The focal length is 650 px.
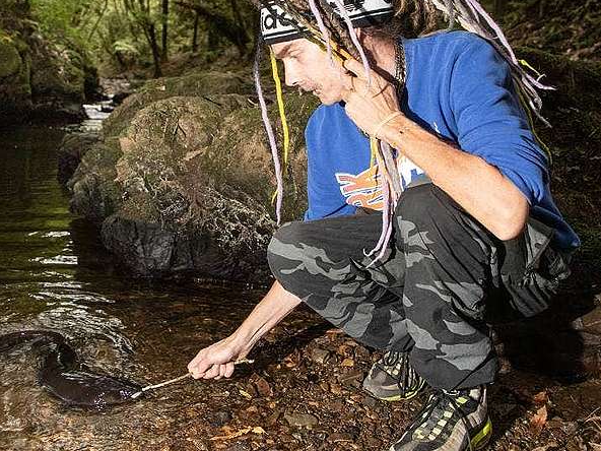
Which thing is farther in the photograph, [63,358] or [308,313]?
[308,313]

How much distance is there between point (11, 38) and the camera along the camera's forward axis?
12.6 metres

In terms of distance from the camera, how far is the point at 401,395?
2.60 meters

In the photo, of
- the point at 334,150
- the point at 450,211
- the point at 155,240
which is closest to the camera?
the point at 450,211

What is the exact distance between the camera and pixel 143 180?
4624mm

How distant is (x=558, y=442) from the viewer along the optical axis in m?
2.37

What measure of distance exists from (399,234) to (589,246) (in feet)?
4.51

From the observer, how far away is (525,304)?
2.28 metres

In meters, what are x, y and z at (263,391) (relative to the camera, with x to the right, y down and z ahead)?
(-0.15, 0.67, 2.65)

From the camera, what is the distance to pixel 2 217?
5.31m

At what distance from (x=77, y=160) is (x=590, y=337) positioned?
18.3 feet

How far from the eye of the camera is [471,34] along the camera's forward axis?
204cm

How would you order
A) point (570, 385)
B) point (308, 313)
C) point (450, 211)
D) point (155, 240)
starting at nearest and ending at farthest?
point (450, 211) → point (570, 385) → point (308, 313) → point (155, 240)

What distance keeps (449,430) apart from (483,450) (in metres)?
0.22

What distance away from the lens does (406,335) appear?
8.31 ft

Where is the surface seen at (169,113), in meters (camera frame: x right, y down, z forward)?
(-0.98, -0.83, 4.75)

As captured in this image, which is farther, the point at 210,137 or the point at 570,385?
the point at 210,137

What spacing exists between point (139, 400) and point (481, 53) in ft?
5.85

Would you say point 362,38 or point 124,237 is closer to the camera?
point 362,38

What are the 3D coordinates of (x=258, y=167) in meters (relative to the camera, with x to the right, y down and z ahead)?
(-0.28, -0.39, 4.27)

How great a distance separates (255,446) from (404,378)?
67 cm

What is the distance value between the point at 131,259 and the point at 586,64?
311 centimetres

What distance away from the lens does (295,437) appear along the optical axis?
7.72ft
